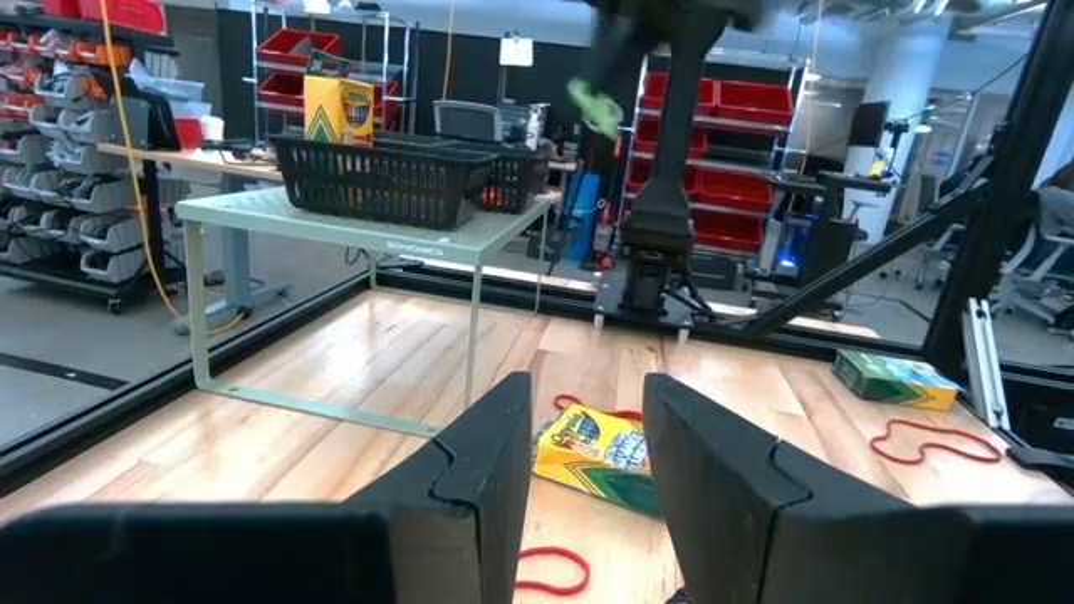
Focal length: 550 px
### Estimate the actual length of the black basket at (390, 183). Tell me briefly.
That's around 6.1 in.

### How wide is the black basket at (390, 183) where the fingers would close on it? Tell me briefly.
Best guess: 2.2 in.

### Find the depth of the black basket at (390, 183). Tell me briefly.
I'd estimate 15.5 in.

